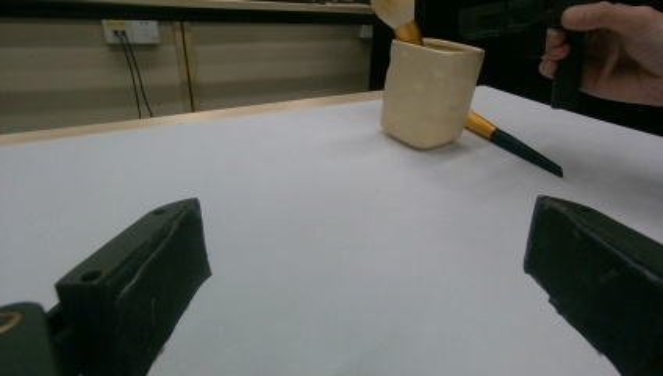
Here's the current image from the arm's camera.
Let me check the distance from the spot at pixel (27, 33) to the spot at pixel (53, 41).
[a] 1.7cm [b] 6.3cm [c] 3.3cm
[b]
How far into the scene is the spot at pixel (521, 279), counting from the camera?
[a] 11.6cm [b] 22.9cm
[b]
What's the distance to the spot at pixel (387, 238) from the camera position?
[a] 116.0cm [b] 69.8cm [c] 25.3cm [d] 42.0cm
[c]
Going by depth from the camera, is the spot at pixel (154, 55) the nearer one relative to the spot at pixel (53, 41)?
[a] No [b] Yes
[a]
